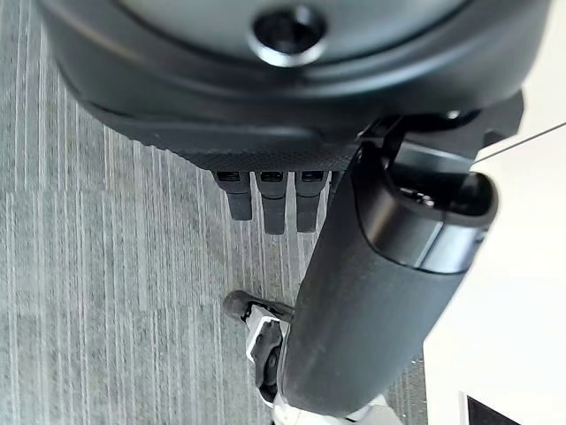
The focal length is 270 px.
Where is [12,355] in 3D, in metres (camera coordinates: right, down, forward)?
(-0.488, 0.230, 0.452)

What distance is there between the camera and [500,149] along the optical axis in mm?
384

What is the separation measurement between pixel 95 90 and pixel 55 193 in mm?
586

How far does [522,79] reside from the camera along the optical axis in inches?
1.86

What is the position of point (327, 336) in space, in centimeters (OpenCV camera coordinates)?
(0.9, 3.2, 7.6)

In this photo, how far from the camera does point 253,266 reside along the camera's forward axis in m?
0.539

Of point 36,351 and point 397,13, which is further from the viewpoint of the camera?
point 36,351

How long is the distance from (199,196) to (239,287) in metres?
0.196

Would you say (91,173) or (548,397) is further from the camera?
(91,173)

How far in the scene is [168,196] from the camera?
1.692 feet

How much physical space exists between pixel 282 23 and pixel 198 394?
24.08 inches

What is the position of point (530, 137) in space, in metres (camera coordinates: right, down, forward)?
(0.303, -0.109, 0.345)

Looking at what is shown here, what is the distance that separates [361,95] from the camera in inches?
1.92

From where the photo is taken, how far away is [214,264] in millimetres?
526

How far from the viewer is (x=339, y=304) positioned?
0.070 meters

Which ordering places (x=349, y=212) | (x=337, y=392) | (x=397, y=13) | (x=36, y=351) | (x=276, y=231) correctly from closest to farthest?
1. (x=397, y=13)
2. (x=349, y=212)
3. (x=337, y=392)
4. (x=276, y=231)
5. (x=36, y=351)

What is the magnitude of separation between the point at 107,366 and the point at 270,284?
1.054 feet

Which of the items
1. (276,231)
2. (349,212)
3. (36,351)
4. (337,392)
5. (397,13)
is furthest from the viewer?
(36,351)

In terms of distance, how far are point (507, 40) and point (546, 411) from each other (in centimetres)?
48.8

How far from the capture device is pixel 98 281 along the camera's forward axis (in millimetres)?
488

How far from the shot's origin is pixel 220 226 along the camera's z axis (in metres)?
0.532

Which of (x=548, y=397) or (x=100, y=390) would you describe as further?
(x=100, y=390)

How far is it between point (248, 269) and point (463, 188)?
504 millimetres
